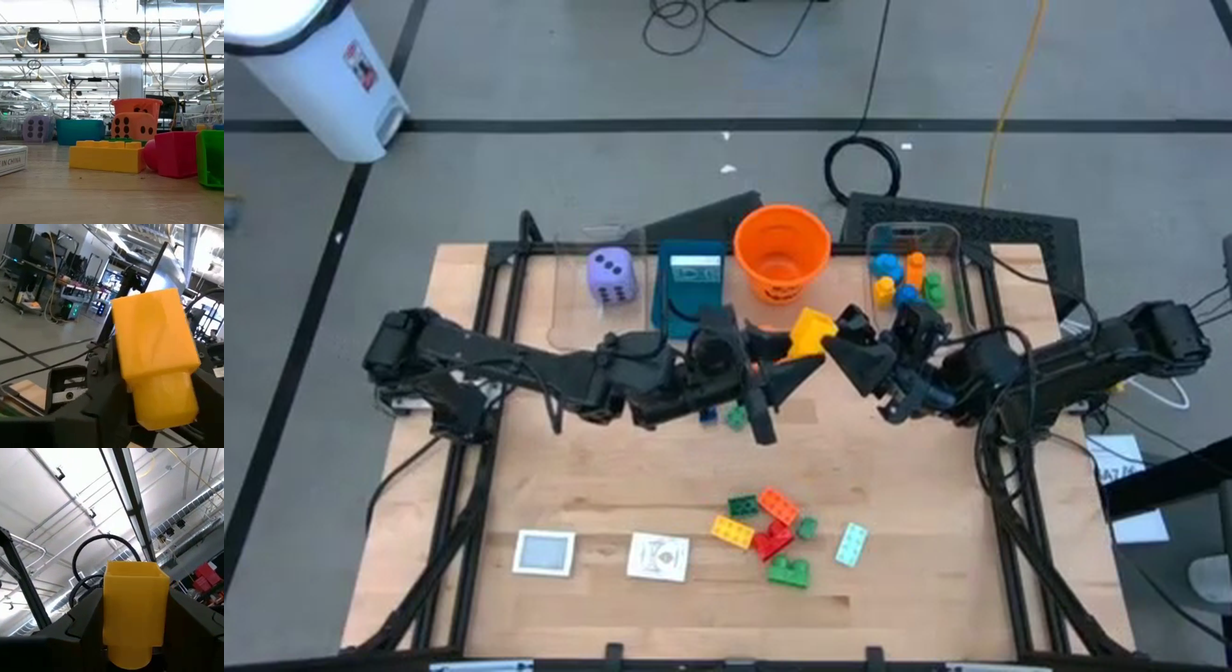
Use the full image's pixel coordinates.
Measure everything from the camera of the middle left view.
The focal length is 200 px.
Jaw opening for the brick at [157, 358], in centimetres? 3 cm
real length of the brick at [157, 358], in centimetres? 6 cm
